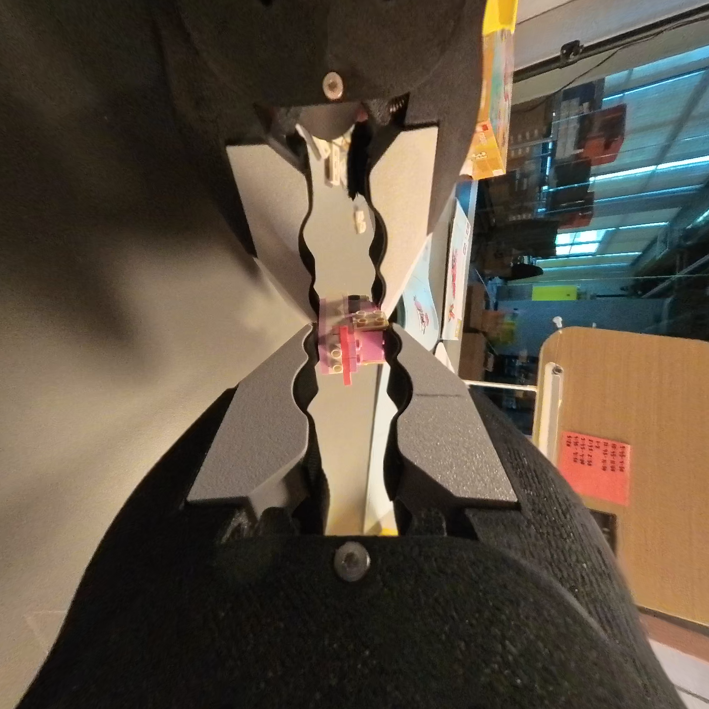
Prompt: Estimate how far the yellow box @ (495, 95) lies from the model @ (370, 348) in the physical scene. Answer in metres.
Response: 0.460 m

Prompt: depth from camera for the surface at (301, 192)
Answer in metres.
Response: 0.109 m

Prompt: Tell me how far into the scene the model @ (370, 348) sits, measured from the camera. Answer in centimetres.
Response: 13.6 cm

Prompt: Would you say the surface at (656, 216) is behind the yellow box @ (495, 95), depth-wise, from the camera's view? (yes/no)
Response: yes

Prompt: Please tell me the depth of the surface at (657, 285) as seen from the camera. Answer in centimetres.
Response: 465.7 cm

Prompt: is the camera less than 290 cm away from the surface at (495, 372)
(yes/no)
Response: no

